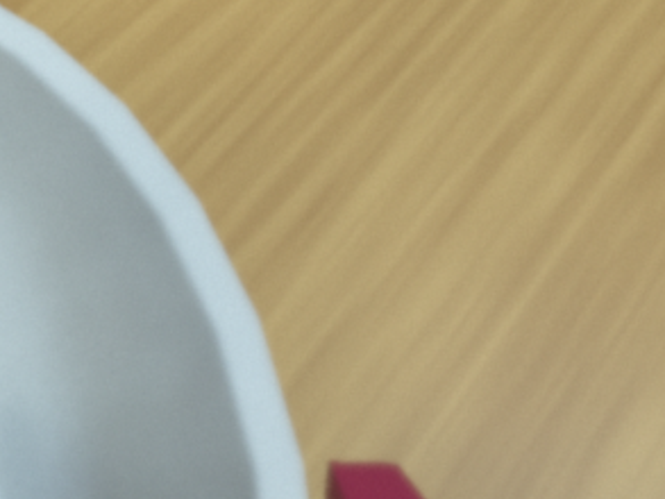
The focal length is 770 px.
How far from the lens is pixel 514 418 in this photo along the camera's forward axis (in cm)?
10.0

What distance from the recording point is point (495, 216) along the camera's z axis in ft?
0.36

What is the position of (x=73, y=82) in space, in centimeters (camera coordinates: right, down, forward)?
(-2.1, -1.4, 6.0)

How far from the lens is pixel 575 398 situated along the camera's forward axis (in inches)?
4.01

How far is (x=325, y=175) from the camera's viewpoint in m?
0.11

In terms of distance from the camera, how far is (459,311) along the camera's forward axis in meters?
0.10

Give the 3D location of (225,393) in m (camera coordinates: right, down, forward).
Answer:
(-0.008, 0.010, 0.054)

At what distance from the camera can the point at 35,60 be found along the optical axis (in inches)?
2.36

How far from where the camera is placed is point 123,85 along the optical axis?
0.358 feet

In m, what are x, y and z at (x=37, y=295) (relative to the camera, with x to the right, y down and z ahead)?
(-0.031, 0.005, 0.076)

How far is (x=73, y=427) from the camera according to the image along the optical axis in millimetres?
76

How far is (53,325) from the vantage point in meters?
0.08
